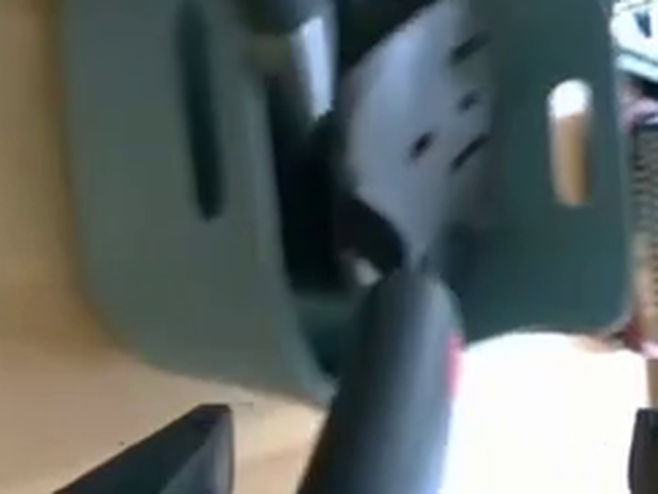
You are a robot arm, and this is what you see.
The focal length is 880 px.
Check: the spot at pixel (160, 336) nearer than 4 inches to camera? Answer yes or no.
no

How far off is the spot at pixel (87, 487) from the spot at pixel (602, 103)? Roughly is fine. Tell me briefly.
Roughly 11 inches in a straight line.

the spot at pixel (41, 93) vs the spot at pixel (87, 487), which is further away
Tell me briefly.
The spot at pixel (41, 93), by depth.

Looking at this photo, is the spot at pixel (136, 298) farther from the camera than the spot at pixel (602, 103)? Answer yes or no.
no

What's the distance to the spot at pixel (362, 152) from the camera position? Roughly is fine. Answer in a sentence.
Its depth is about 9 inches.

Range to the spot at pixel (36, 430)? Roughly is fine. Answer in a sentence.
It's roughly 9 inches from the lens.

